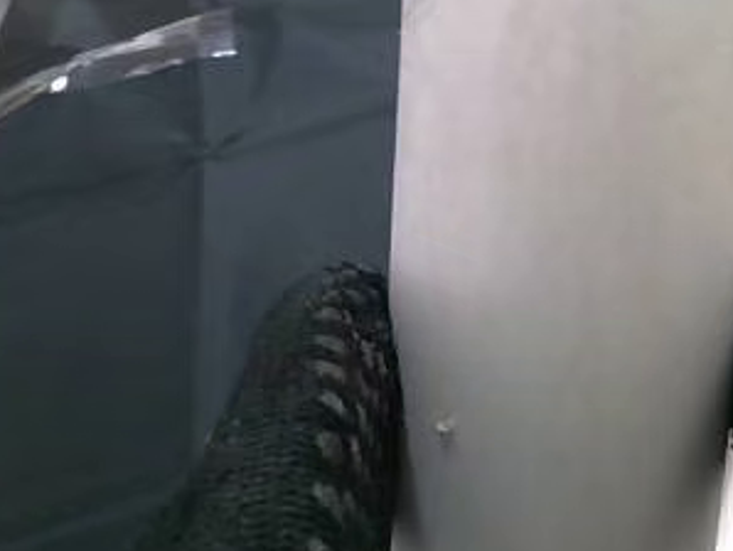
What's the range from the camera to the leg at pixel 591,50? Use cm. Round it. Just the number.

7

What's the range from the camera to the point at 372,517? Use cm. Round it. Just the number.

7

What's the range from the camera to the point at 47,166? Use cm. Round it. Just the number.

52

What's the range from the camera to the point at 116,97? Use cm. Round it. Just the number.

57

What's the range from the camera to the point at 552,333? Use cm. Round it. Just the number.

8

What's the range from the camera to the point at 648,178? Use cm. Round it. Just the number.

8

